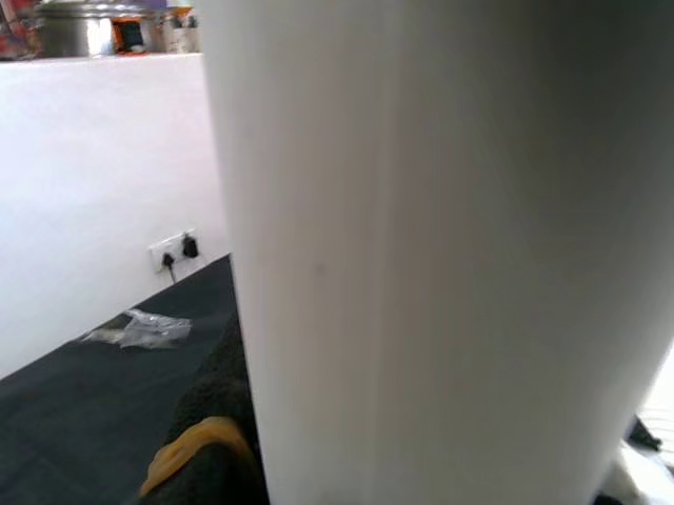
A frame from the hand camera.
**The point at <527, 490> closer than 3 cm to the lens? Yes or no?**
no

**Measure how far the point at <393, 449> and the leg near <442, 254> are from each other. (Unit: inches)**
~1.1 in

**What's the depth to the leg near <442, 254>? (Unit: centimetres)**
3.9 cm, roughly.

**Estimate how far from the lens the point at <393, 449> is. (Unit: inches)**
The depth is 2.1 in.

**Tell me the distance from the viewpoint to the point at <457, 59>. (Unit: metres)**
Roughly 0.034 m from the viewpoint.

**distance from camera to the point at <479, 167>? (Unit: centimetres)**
That's 3.6 cm.

